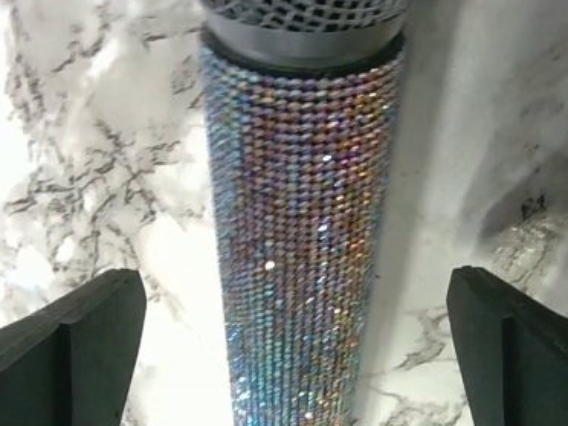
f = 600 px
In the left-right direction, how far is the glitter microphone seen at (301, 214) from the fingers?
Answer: Right by 2 mm.
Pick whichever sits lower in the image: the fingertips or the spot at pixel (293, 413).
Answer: The spot at pixel (293, 413).
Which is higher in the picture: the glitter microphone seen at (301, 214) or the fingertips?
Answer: The glitter microphone seen at (301, 214).
